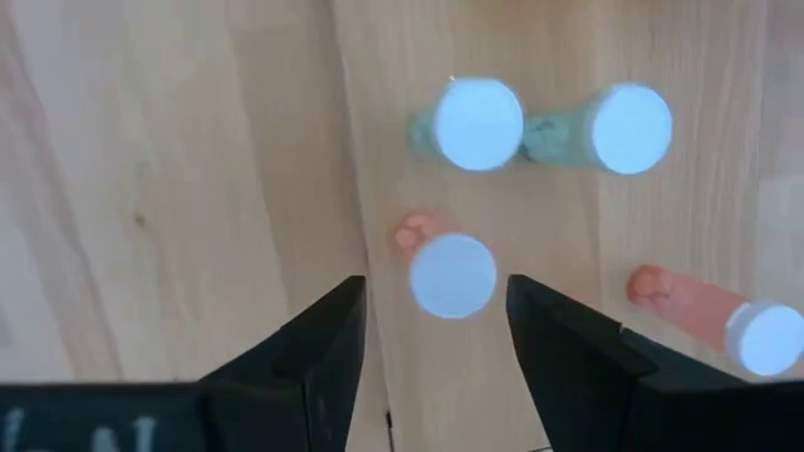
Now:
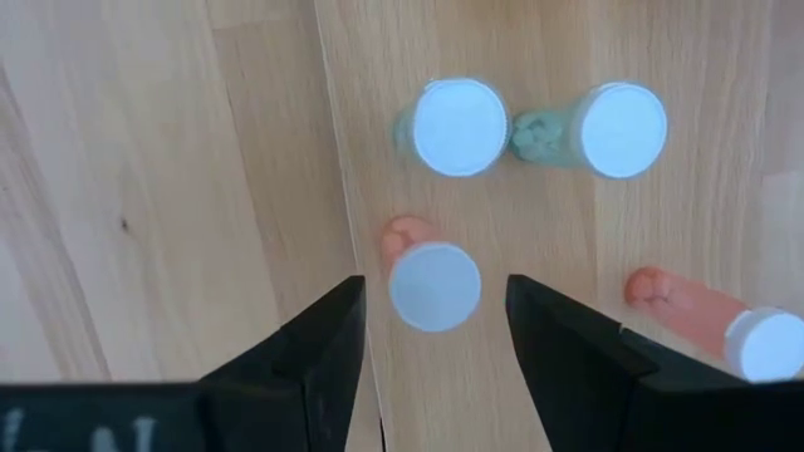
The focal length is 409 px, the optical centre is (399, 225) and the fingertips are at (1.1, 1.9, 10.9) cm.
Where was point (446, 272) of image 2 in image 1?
[463, 261]
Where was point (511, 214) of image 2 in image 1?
[519, 212]
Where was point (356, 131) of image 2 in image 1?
[372, 131]
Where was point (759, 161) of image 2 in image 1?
[756, 163]
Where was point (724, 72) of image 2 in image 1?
[722, 77]
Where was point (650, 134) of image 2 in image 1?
[657, 132]
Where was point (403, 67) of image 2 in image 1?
[419, 68]
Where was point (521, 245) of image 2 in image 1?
[529, 242]
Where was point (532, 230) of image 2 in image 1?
[538, 227]
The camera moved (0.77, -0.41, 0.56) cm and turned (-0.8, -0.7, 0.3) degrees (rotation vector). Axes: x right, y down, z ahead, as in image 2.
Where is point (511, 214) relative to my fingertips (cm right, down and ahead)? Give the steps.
In image 1: (519, 212)
Lens distortion: small
Corrected for the turn = (519, 212) rotated by (0.8, 0.7, -0.3) degrees = (524, 206)
Parallax in x = 524 - 511 = 13 px
Pixels from centre = 524 - 399 = 125 px
Depth = (focal length × move right - pixels from centre × move ahead) / parallax = (409 × 0.77 - 125 × 0.56) / 13 = (314.93 - 70) / 13 = 244.93 / 13 = 18.8 cm
Right of the camera = (x - centre x) × depth / focal length = (511 - 399) × 18.8 / 409 = 5.1 cm
Down from the camera = (y - centre y) × depth / focal length = (214 - 225) × 18.8 / 409 = -0.5 cm
From the fingertips = (right, down, depth) - fingertips = (5.1, -0.5, 18.8) - (1.1, 1.9, 10.9) = (4.0, -2.4, 7.9) cm
If I closed now, would that point be between the fingertips? no
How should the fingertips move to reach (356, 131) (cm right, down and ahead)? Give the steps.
In image 1: (372, 131)
Lens distortion: small
Corrected for the turn = (372, 131) rotated by (0.8, 0.7, -0.3) degrees = (376, 125)
Parallax in x = 376 - 356 = 20 px
Pixels from centre = 376 - 399 = -23 px
Depth = (focal length × move right - pixels from centre × move ahead) / parallax = (409 × 0.77 - (-23) × 0.56) / 20 = (314.93 - (-12.88)) / 20 = 327.81 / 20 = 16.4 cm
Right of the camera = (x - centre x) × depth / focal length = (356 - 399) × 16.4 / 409 = -1.7 cm
Down from the camera = (y - centre y) × depth / focal length = (131 - 225) × 16.4 / 409 = -3.8 cm
From the fingertips = (right, down, depth) - fingertips = (-1.7, -3.8, 16.4) - (1.1, 1.9, 10.9) = (-2.8, -5.7, 5.5) cm
If I closed now, would that point be between the fingertips? no
